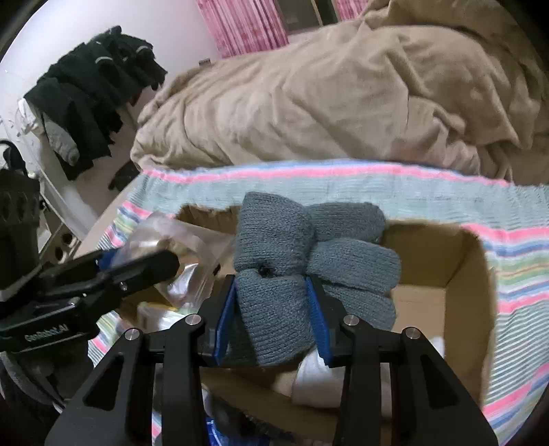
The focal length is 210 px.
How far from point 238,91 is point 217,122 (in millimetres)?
91

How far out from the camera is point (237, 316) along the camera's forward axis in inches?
4.02

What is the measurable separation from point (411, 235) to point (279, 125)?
0.247 meters

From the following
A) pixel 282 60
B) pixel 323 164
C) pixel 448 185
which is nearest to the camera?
pixel 448 185

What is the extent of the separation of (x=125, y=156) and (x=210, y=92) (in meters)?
1.487

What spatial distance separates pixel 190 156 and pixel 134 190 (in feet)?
0.465

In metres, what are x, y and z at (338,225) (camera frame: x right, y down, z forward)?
(0.038, 0.000, 0.116)

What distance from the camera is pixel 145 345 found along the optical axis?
0.061 meters

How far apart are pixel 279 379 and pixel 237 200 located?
8.76 inches

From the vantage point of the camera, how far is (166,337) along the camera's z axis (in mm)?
64

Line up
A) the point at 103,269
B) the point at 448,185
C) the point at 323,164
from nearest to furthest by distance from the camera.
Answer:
1. the point at 103,269
2. the point at 448,185
3. the point at 323,164

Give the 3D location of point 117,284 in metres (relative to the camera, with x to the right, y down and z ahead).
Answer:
(-0.082, 0.032, 0.088)

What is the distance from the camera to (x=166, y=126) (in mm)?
446

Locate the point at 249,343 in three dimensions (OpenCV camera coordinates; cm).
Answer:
(-1.1, 6.1, 9.7)

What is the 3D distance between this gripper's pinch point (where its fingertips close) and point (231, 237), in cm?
7.6

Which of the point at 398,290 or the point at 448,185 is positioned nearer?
the point at 398,290

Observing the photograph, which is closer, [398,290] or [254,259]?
[254,259]

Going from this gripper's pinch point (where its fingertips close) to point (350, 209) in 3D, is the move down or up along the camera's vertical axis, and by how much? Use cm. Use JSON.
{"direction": "up", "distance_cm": 4.6}

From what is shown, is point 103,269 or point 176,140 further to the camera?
point 176,140

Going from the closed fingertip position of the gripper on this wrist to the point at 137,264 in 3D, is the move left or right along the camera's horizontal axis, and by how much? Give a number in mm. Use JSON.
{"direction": "left", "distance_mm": 78}

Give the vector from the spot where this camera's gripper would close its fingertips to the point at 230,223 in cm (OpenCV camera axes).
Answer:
(-3.8, -3.8, 5.9)

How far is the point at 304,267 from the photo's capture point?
11.3 cm

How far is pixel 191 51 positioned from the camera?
173.9 cm

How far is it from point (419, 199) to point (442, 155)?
3.15 inches

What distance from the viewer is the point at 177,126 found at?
1.383 ft

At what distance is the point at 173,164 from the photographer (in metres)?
0.485

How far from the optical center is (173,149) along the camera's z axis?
0.446m
